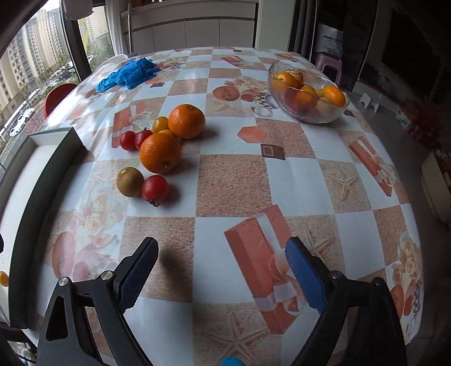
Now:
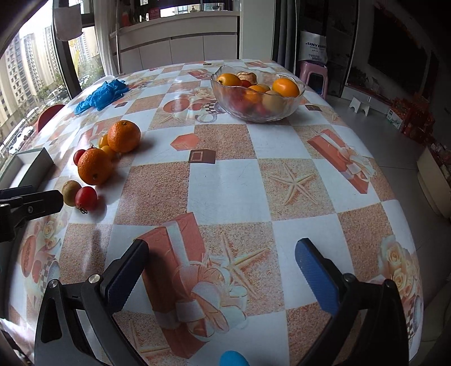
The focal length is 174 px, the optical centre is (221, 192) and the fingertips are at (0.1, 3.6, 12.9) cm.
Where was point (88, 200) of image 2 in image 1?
[163, 191]
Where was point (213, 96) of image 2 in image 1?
[261, 89]
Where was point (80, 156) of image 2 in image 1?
[134, 139]
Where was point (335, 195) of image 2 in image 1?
[371, 195]
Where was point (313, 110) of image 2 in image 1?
[348, 115]
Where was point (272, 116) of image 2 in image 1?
[322, 119]
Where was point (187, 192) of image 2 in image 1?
[269, 185]
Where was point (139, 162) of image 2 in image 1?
[209, 151]
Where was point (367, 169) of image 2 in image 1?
[391, 176]
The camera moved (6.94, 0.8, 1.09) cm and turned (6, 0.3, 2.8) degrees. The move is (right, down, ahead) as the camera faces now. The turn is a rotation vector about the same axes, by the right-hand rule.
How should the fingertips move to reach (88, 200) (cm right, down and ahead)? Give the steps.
In image 1: (163, 191)
Lens distortion: too large to triangulate
Estimated depth ≈ 11.9 cm
Right of the camera ≈ -11.6 cm
Down from the camera ≈ 0.7 cm
Offset = (right, down, depth) - fingertips = (-11.6, 0.7, 11.9) - (0.1, 3.6, 12.9) = (-11.7, -2.9, -1.0) cm
Between the fingers? no
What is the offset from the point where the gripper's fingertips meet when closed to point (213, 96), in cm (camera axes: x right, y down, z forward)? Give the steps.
In image 1: (261, 89)
Lens distortion: too large to triangulate
Estimated depth ≈ 25.3 cm
Right of the camera ≈ -1.3 cm
Down from the camera ≈ -15.6 cm
Offset = (right, down, depth) - fingertips = (-1.3, -15.6, 25.3) - (0.1, 3.6, 12.9) = (-1.4, -19.2, 12.4) cm
Between the fingers? no
